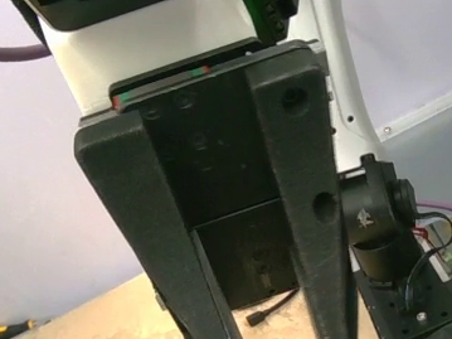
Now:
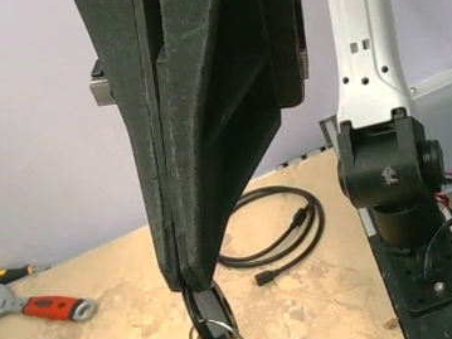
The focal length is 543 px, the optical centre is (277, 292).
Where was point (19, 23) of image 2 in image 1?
[11, 93]
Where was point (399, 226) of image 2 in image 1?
[380, 261]
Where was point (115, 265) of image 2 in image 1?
[112, 314]
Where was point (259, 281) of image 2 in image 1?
[251, 322]
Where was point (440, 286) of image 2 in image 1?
[422, 316]
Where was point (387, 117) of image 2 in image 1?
[356, 163]
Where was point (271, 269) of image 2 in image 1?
[261, 309]
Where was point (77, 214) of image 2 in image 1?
[74, 268]
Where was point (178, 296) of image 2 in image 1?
out of view
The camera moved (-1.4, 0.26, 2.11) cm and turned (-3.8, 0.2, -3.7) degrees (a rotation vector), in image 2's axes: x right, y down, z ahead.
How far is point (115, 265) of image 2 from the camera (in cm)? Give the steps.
Match in image 1: (112, 314)
Lens distortion: small
Without the rotation = (112, 314) rotated by (3.8, -0.2, 3.7) degrees = (110, 267)
Disparity in x = 110 - 115 = -5 px, too small to triangulate
Estimated depth ≈ 76.8 cm
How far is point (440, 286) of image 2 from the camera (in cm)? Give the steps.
Match in image 1: (422, 316)
Lens distortion: small
Without the rotation = (422, 316) rotated by (3.8, -0.2, 3.7) degrees = (419, 289)
Disparity in x = 419 - 440 = -21 px
Pixels from centre = 419 - 277 = 142 px
Depth = (focal length × move right - pixels from centre × move ahead) / disparity = (543 × (-1.4) - 142 × 2.11) / (-21) = (-760.2 - 299.62) / (-21) = -1059.82 / (-21) = 50.5 cm
